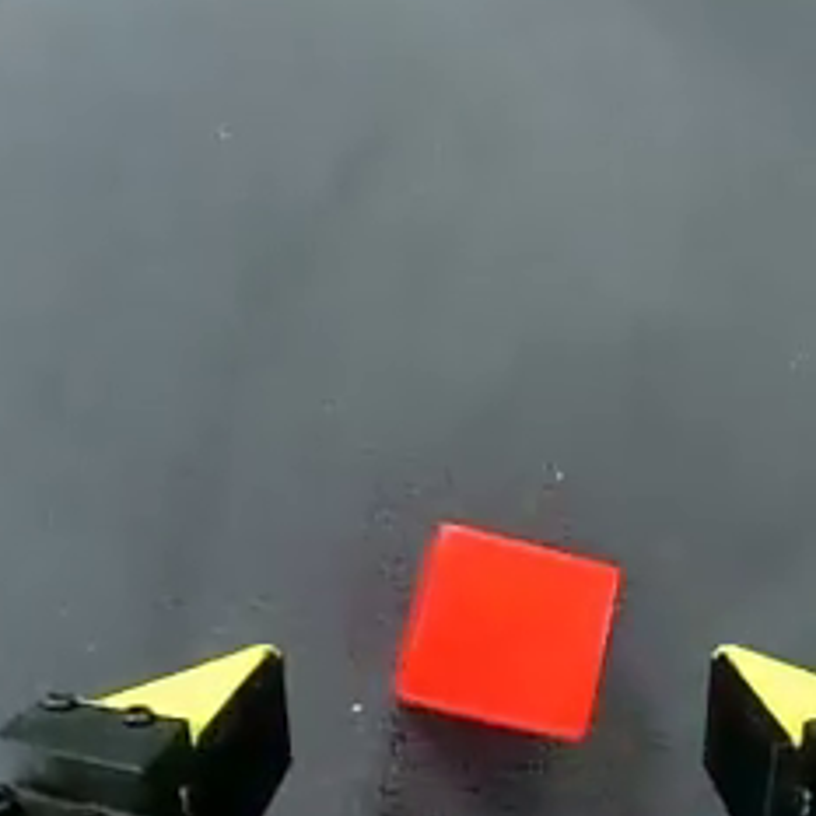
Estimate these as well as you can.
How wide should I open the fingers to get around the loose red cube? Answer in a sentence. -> Side to side, the width of the loose red cube is about 31 mm.
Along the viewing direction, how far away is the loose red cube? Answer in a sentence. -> The loose red cube lies at roughly 110 mm from the camera.
